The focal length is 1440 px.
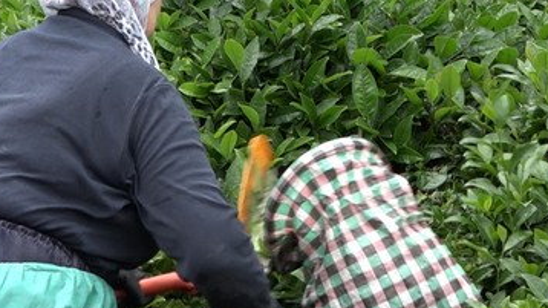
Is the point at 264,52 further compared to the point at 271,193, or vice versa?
the point at 264,52

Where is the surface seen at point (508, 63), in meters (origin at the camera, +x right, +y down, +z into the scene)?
(0.70, -0.27, 4.33)

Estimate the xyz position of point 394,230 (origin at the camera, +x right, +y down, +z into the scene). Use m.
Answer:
(0.29, 0.18, 3.49)

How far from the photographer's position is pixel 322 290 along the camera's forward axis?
349 cm

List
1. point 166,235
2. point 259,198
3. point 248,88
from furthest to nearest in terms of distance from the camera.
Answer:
point 248,88, point 259,198, point 166,235

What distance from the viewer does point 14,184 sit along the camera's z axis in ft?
9.95

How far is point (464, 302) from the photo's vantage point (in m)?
3.43

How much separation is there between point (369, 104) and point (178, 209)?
1.28 m

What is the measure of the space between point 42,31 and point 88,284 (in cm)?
57

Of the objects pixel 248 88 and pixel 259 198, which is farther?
pixel 248 88

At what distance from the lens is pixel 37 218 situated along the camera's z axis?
3.04 m

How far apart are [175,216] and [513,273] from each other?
3.24ft

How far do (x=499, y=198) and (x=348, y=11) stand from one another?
862mm

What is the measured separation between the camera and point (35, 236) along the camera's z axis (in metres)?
3.06

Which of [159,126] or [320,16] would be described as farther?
[320,16]

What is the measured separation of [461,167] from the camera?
4000 millimetres

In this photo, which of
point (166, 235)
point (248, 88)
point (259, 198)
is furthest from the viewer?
point (248, 88)

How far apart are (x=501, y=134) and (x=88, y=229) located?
4.47ft

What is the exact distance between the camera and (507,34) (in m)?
4.39

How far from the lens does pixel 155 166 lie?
9.80 feet

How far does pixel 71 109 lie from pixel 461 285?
106cm

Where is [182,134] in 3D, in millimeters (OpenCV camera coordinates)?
(-191, -42, 3027)

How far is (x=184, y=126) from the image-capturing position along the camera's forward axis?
304cm
